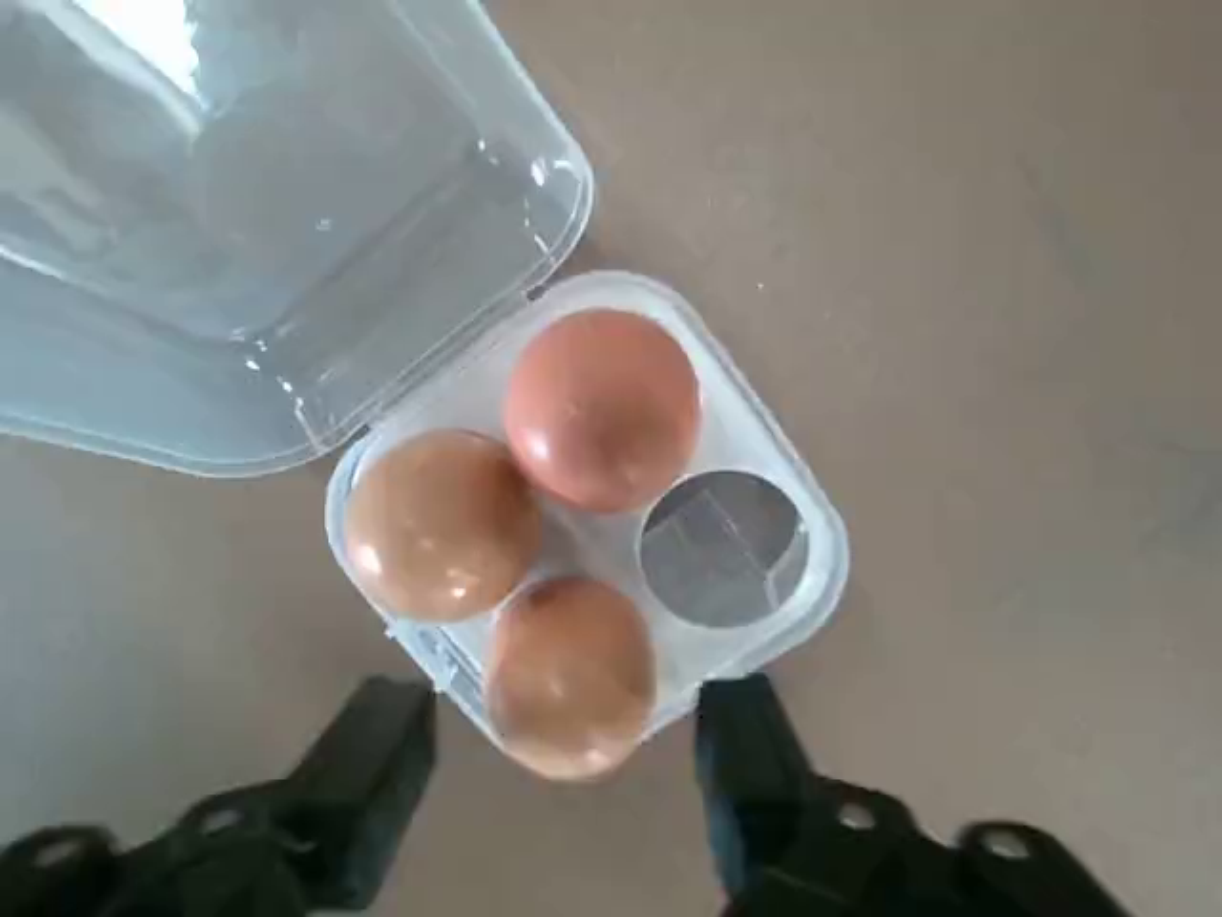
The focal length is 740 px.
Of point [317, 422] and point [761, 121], point [761, 121] is lower.
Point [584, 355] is 2.0 in above the tabletop.
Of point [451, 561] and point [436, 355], point [436, 355] is lower.
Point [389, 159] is 0.7 in above the tabletop.
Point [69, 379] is 2.9 in above the tabletop.
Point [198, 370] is 1.9 in above the tabletop.
